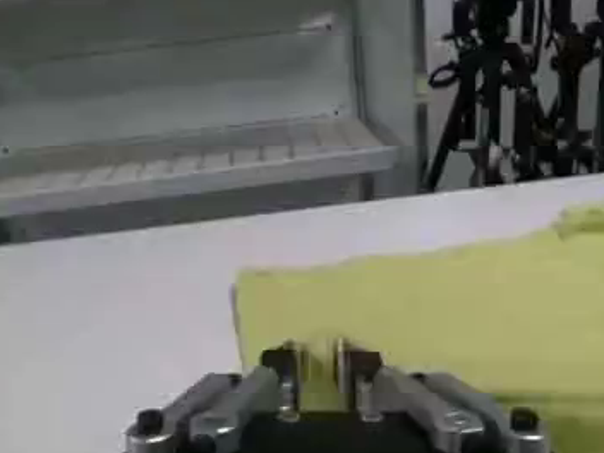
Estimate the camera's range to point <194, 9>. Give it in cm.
125.6

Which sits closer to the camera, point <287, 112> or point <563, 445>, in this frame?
point <563, 445>

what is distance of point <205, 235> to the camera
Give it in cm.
54.0

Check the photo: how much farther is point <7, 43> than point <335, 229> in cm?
70.7

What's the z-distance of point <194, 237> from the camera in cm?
53.7

